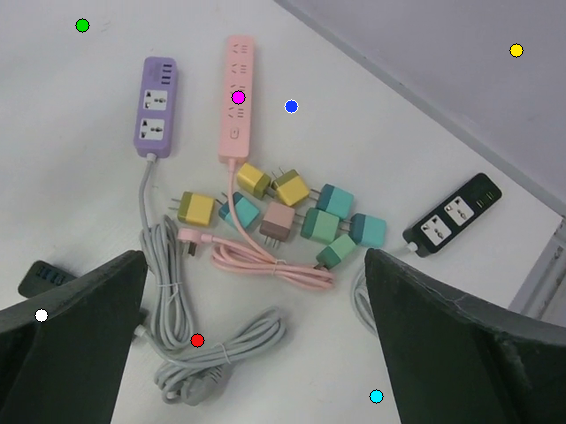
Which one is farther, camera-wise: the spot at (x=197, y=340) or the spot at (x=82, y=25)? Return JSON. {"value": "spot at (x=82, y=25)"}
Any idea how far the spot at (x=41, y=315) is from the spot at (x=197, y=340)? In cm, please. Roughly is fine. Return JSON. {"value_cm": 44}
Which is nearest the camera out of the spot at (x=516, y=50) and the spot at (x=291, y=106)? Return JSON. {"value": "spot at (x=516, y=50)"}
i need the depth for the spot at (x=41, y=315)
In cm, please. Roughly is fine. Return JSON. {"value_cm": 8}
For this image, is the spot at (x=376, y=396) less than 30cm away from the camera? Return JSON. {"value": false}
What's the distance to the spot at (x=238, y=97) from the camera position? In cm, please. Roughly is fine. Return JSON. {"value_cm": 57}
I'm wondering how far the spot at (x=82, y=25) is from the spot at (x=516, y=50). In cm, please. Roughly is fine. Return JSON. {"value_cm": 66}
